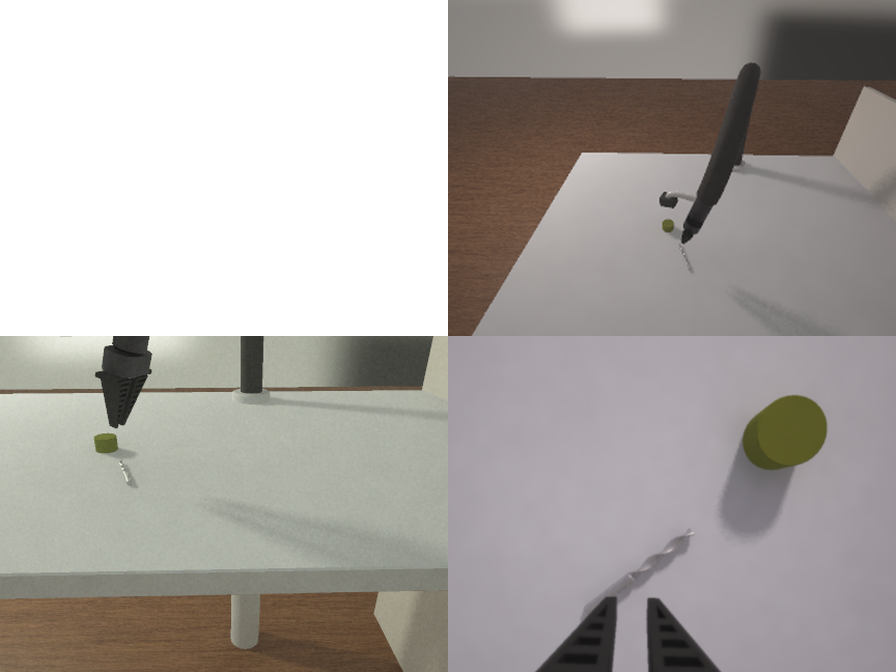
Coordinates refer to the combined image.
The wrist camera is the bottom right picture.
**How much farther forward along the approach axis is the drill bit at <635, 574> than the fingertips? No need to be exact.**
6 cm

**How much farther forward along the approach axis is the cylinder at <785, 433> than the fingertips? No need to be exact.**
6 cm

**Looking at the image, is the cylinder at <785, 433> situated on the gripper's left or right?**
right

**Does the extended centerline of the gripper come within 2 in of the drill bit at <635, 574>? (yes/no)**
yes

